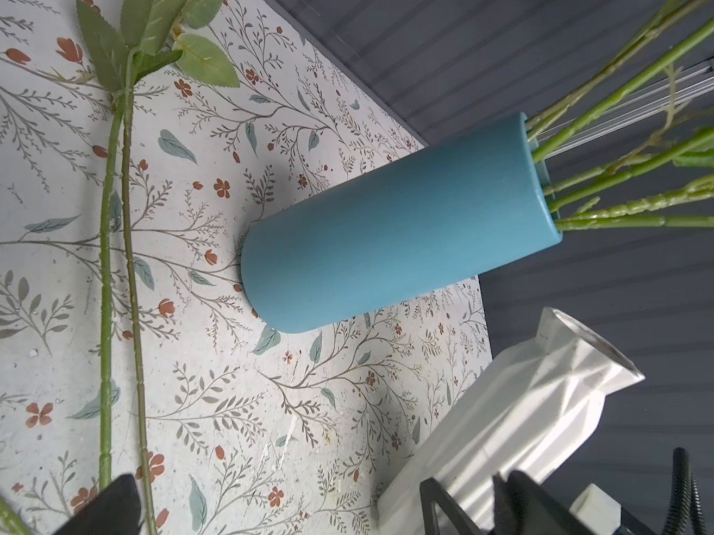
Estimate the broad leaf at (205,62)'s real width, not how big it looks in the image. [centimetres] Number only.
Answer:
3.2
